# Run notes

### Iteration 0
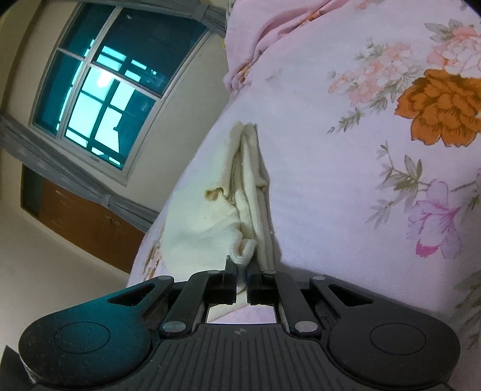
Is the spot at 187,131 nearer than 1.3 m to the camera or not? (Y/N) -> N.

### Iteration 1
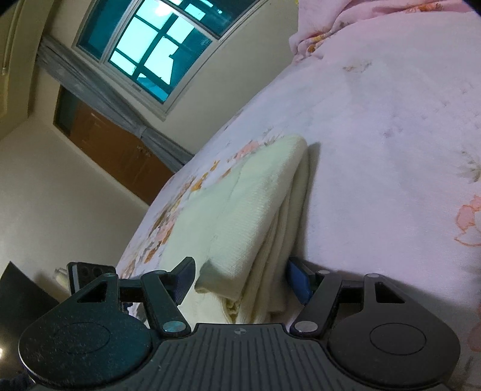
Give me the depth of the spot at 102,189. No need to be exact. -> Somewhere near 2.5 m.
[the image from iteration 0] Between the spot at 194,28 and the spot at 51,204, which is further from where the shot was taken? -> The spot at 51,204 lies farther out.
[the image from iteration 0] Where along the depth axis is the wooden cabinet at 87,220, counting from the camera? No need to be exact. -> Maybe 2.1 m.
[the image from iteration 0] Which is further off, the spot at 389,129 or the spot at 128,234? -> The spot at 128,234 sits farther back.
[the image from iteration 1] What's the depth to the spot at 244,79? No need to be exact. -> Its depth is about 1.5 m.
